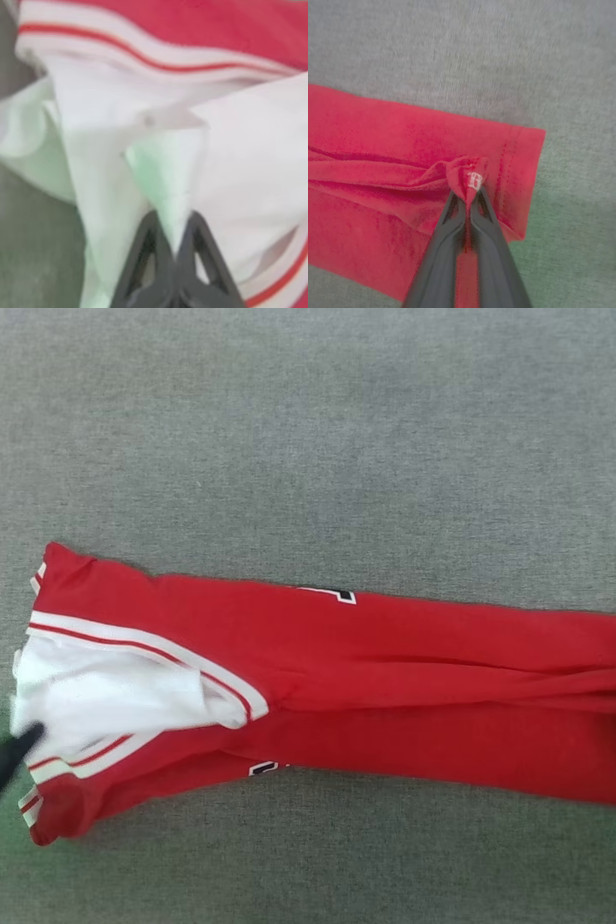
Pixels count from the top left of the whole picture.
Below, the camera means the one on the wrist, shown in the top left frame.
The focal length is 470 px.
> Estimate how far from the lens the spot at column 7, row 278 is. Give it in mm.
150 mm
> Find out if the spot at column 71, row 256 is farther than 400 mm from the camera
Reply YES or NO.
NO
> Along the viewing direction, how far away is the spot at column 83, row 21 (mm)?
163 mm
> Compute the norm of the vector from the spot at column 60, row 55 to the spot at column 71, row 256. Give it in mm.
68 mm
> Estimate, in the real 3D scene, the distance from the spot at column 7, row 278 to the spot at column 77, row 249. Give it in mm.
24 mm
